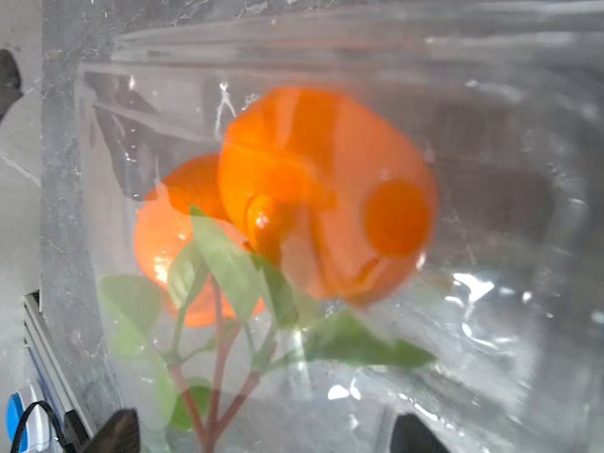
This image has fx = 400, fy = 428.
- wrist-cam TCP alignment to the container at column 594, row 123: 8.2cm to the right and 6.0cm up.
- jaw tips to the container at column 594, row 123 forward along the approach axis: 3.7cm.
